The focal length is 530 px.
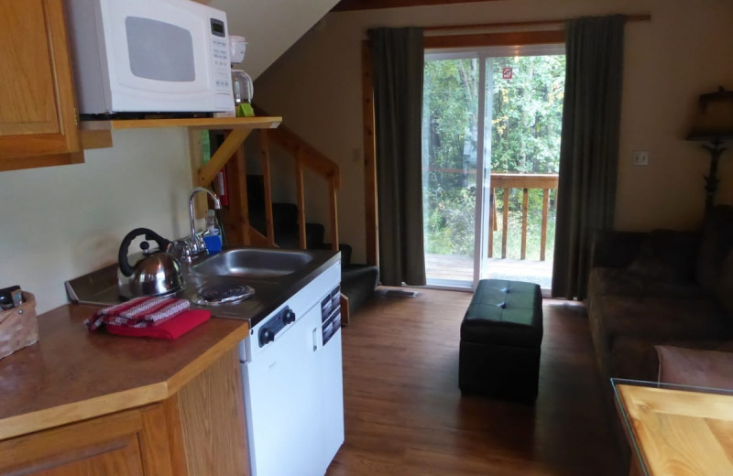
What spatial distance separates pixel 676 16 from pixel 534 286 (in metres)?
2.15

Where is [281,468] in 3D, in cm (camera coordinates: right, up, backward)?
(-29, -78, -179)

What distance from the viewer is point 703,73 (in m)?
3.69

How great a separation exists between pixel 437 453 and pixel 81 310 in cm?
161

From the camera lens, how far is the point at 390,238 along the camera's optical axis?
4477mm

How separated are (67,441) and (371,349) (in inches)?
95.0

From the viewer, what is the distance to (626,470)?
2193mm

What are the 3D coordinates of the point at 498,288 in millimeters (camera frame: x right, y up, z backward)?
(823, -316, -3303)

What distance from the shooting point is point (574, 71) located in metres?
3.78

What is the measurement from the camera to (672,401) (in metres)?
1.21

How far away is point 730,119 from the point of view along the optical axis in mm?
3381

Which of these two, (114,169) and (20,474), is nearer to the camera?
(20,474)

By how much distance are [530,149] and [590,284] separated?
1205mm

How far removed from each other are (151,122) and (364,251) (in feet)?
10.7

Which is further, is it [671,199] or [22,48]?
[671,199]

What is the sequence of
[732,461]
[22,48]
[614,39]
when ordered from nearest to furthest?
[732,461], [22,48], [614,39]

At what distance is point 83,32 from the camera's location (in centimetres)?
139

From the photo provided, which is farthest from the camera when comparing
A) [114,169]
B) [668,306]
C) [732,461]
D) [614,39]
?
[614,39]

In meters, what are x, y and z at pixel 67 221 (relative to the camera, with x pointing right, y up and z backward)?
(-1.00, 0.06, -1.78)

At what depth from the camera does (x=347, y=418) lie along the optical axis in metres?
2.68

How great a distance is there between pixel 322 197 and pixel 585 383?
264cm

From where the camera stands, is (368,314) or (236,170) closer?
(236,170)

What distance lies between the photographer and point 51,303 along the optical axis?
1.72 m
